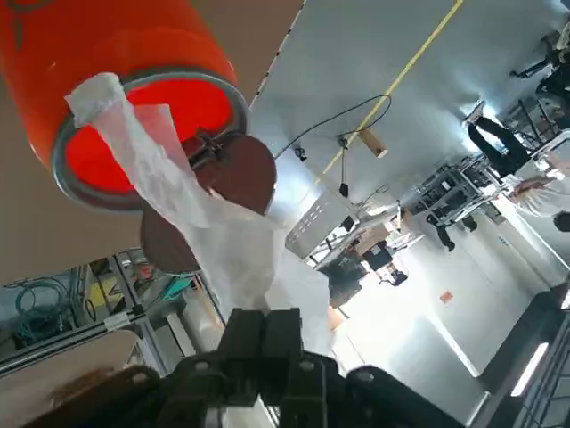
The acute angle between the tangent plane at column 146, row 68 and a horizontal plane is 83 degrees.
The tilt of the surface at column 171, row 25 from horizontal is 84 degrees.
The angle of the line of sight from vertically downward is 69 degrees.
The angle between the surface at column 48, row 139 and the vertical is 7 degrees.
